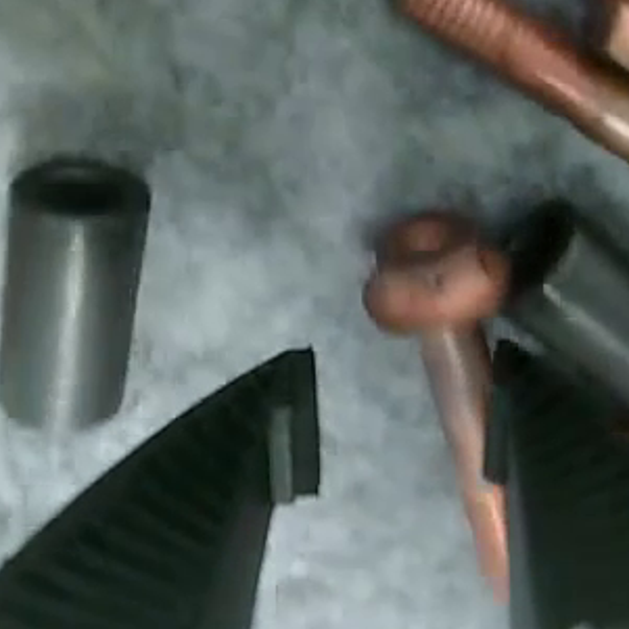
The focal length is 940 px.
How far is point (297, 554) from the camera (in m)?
0.166
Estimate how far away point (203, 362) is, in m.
0.146
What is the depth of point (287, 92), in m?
0.128
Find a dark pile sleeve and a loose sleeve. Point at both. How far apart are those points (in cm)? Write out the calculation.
Dark pile sleeve: at (615, 324), depth ≈ 12.7 cm
Loose sleeve: at (74, 289), depth ≈ 12.2 cm
Offset across the image ≈ 7.2 cm
Depth offset = 12.7 - 12.2 = 0.5 cm
Straight-line distance = sqrt(offset across the image^2 + depth offset^2) = sqrt(7.2^2 + 0.5^2) = 7.2 cm
